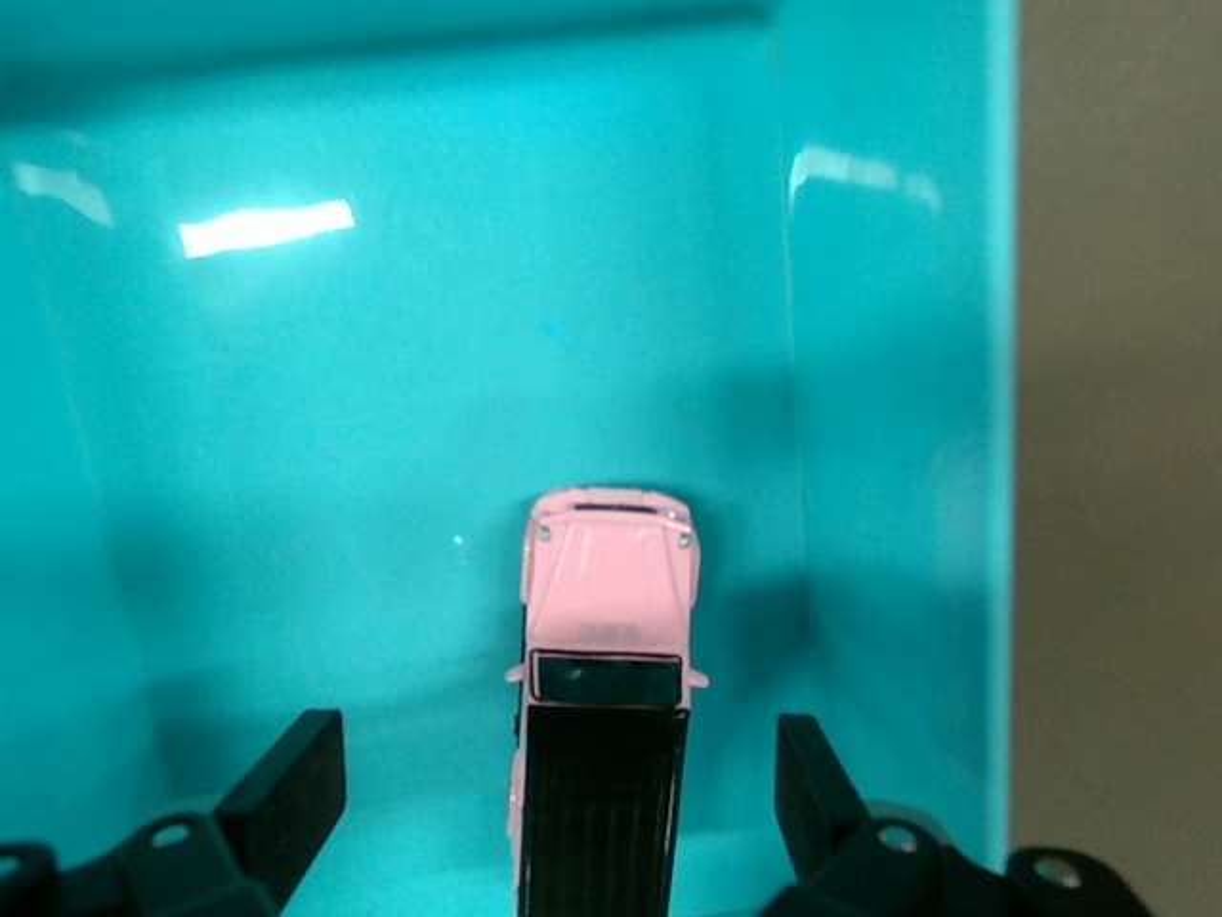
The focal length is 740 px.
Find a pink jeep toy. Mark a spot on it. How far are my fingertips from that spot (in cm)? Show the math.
Where the fingertips would meet: pixel (566, 730), depth ≈ 16.4 cm
Pink jeep toy: pixel (604, 673), depth ≈ 19.9 cm
Ahead = object depth - fingertip depth = 19.9 - 16.4 = 3.5 cm
Right of the fingertips ≈ 0.8 cm
Down from the fingertips ≈ -0.3 cm
Distance = sqrt(ahead^2 + right^2 + down^2) = sqrt(3.5^2 + 0.8^2 + (-0.3)^2) = 3.6 cm
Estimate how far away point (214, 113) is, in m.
0.205
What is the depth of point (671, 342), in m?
0.226
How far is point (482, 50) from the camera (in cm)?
20.6
